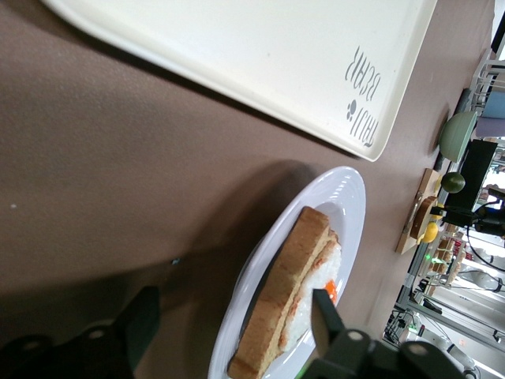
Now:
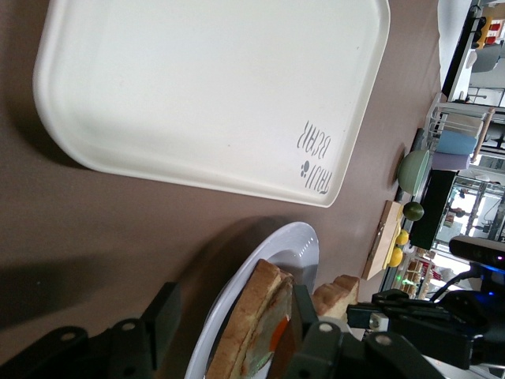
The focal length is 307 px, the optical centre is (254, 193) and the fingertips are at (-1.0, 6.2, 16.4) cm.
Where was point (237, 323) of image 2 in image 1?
[277, 283]
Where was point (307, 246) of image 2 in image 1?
[353, 199]
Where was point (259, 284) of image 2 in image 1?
[304, 236]
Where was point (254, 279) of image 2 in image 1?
[298, 230]
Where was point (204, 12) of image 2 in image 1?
out of view
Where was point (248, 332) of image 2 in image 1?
[290, 295]
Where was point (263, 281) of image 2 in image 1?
[309, 233]
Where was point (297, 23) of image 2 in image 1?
out of view
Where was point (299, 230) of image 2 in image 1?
[348, 178]
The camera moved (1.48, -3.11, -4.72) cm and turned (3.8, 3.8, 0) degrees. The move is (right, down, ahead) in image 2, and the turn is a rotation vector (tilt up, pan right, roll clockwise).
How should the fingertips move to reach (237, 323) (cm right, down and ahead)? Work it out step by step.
In image 1: (277, 283)
Lens distortion: small
Without the rotation = (277, 283) rotated by (-3.8, -3.8, 0) degrees = (257, 305)
Disparity in x = 257 - 237 = 20 px
Pixels from centre = 257 - 254 = 3 px
Depth = (focal length * move right - pixels from centre * move ahead) / disparity = (307 * 1.48 - 3 * (-4.72)) / 20 = (454.36 - (-14.16)) / 20 = 468.52 / 20 = 23.4 cm
Right of the camera = (x - centre x) * depth / focal length = (237 - 254) * 23.4 / 307 = -1.3 cm
Down from the camera = (y - centre y) * depth / focal length = (323 - 193) * 23.4 / 307 = 9.9 cm
From the fingertips = (right, down, depth) - fingertips = (-1.3, 9.9, 23.4) - (-1.0, 6.2, 16.4) = (-0.3, 3.7, 7.0) cm
Between the fingers? no
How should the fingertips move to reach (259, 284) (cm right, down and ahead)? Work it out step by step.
In image 1: (304, 236)
Lens distortion: small
Without the rotation = (304, 236) rotated by (-3.8, -3.8, 0) degrees = (284, 257)
Disparity in y = 257 - 284 = -27 px
Pixels from centre = 257 - 193 = 64 px
Depth = (focal length * move down - pixels from centre * move ahead) / disparity = (307 * (-3.11) - 64 * (-4.72)) / (-27) = (-954.77 - (-302.08)) / (-27) = -652.69 / (-27) = 24.2 cm
Right of the camera = (x - centre x) * depth / focal length = (259 - 254) * 24.2 / 307 = 0.4 cm
Down from the camera = (y - centre y) * depth / focal length = (284 - 193) * 24.2 / 307 = 7.2 cm
From the fingertips = (right, down, depth) - fingertips = (0.4, 7.2, 24.2) - (-1.0, 6.2, 16.4) = (1.4, 1.0, 7.8) cm
Between the fingers? no
